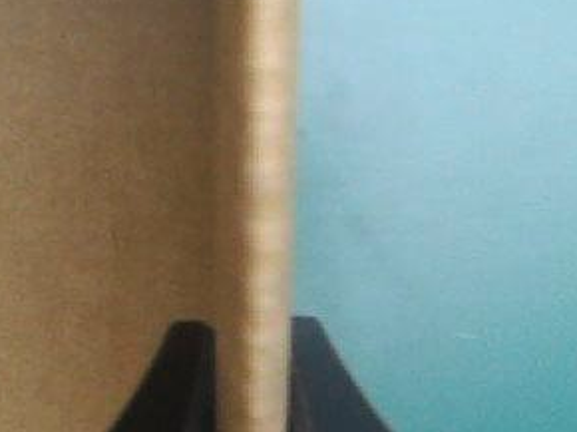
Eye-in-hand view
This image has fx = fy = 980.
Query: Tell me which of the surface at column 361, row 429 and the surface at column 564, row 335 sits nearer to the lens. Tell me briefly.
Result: That's the surface at column 361, row 429.
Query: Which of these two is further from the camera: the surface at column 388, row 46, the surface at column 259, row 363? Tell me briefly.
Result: The surface at column 388, row 46 is farther.
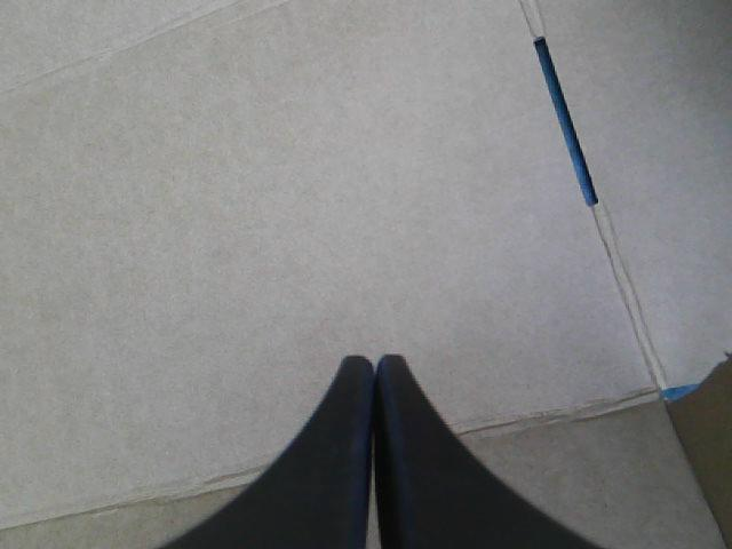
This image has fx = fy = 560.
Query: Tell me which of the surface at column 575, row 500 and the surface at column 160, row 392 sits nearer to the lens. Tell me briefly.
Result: That's the surface at column 575, row 500.
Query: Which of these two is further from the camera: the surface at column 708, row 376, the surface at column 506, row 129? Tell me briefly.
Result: The surface at column 506, row 129 is farther.
